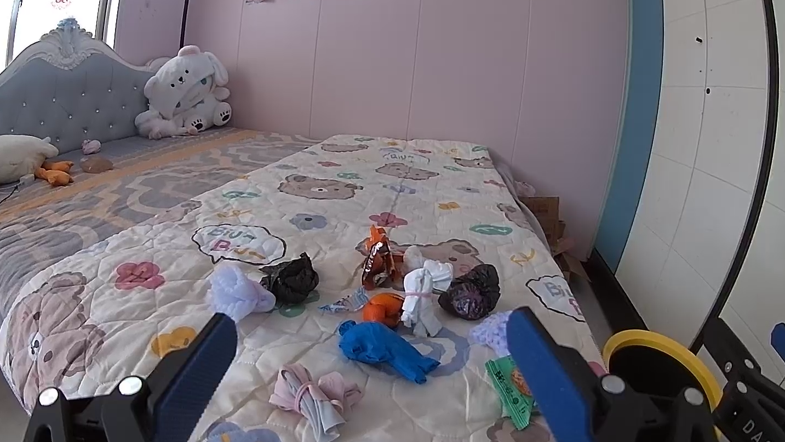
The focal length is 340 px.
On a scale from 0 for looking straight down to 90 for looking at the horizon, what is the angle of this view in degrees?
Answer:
70 degrees
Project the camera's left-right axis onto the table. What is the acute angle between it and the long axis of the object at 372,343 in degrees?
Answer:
17 degrees
